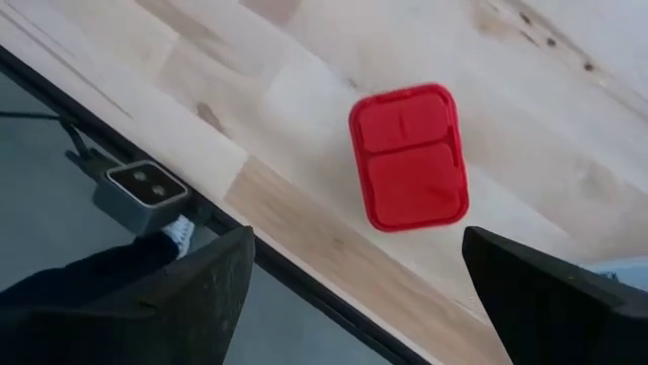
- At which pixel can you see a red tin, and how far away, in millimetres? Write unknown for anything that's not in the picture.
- (407,157), 149 millimetres
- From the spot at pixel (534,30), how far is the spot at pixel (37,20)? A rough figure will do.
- 371 millimetres
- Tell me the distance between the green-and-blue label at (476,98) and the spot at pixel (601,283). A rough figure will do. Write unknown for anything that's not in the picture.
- unknown
